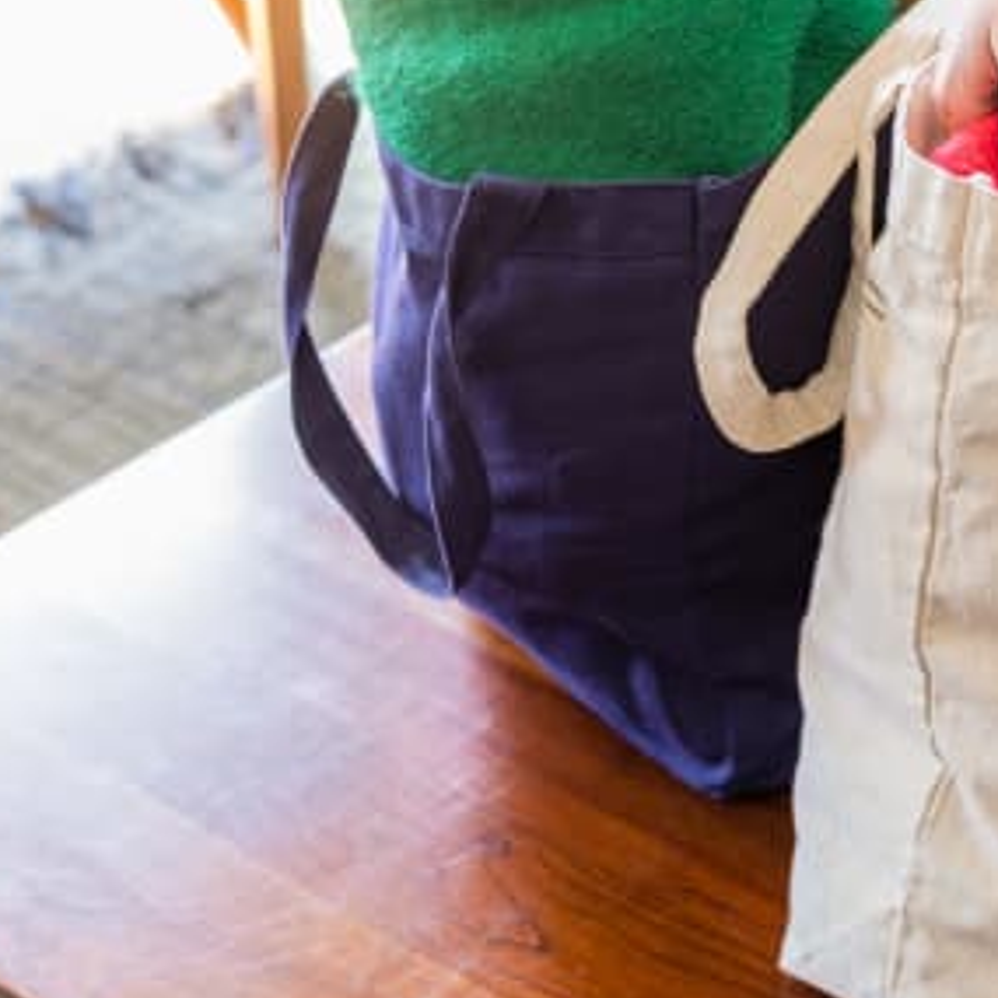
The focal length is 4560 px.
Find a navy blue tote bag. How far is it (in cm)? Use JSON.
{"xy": [586, 432], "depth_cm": 187.9}
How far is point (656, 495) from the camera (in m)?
1.89
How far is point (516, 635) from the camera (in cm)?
201.9
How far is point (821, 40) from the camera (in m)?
1.87
